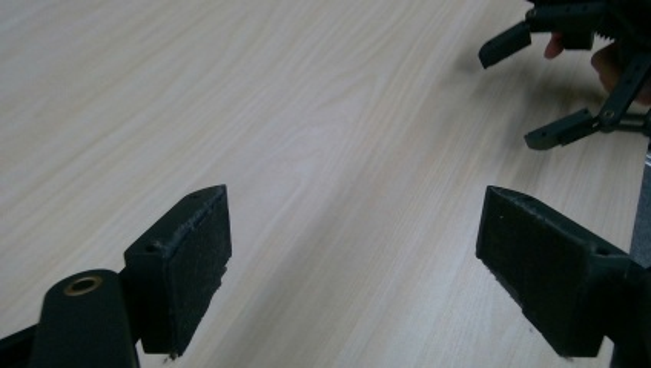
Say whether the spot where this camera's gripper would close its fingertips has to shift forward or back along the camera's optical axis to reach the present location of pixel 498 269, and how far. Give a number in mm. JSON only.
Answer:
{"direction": "back", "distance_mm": 22}

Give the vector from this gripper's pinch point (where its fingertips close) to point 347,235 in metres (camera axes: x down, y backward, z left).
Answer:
(0.029, -0.114, -0.006)

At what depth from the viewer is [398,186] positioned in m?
0.249

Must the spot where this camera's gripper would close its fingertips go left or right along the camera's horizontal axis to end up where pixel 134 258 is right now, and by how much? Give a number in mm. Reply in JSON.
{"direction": "left", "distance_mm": 48}

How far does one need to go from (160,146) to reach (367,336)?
0.194 metres

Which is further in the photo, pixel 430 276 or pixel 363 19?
pixel 363 19

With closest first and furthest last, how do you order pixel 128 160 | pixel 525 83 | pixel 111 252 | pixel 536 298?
pixel 536 298, pixel 111 252, pixel 128 160, pixel 525 83

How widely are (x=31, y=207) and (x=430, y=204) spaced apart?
0.269 m

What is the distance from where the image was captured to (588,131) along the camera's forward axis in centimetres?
22.1

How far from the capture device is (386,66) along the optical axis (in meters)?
0.309

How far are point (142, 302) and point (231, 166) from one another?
181mm

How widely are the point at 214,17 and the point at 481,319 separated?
33.5 centimetres

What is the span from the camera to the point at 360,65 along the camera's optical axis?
306 millimetres

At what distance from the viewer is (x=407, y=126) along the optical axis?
0.910ft

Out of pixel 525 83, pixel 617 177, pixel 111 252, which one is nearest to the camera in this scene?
pixel 111 252

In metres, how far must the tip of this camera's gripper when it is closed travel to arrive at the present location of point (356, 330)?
0.119

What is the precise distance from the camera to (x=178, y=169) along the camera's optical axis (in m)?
0.236

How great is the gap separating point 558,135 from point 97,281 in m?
0.265

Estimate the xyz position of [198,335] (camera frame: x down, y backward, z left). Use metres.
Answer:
(0.087, -0.189, 0.071)

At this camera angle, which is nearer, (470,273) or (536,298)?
(536,298)

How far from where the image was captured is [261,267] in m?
0.210

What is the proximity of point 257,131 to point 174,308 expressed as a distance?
0.668 ft

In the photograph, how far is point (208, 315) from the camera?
0.636 feet

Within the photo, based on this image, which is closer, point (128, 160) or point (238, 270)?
point (238, 270)

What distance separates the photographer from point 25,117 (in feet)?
0.797

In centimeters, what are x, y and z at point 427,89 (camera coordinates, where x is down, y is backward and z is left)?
(-8.5, -30.1, -9.4)

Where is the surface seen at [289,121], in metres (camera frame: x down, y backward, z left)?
(-0.049, -0.267, 0.028)
